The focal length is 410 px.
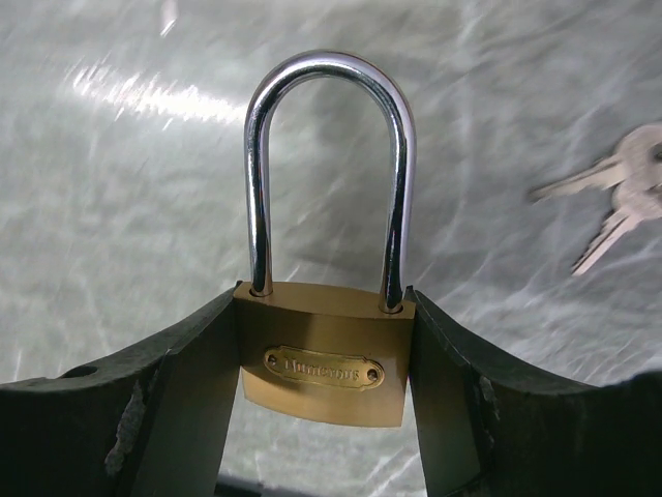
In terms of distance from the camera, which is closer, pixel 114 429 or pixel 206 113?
pixel 114 429

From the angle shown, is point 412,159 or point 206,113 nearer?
point 412,159

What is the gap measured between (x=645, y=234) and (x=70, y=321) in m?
0.266

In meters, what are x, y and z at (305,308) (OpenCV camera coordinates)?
(-0.010, 0.018, 0.119)

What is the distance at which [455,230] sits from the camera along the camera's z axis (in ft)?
0.495

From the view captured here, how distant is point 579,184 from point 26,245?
0.236m

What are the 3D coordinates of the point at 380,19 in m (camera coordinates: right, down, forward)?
(0.012, -0.066, 0.118)

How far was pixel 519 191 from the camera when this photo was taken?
5.47 inches

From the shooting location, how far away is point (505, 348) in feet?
0.588

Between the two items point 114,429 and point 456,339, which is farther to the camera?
point 456,339

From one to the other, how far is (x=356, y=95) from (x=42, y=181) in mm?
137

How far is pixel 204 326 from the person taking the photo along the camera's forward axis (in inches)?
3.98

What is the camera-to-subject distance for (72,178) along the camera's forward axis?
0.543 feet

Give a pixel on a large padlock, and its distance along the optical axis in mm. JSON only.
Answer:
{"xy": [322, 362], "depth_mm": 120}

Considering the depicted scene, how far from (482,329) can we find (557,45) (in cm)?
11.1

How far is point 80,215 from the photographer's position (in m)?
0.175

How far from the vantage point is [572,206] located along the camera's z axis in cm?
13.9

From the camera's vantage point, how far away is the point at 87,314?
8.30 inches
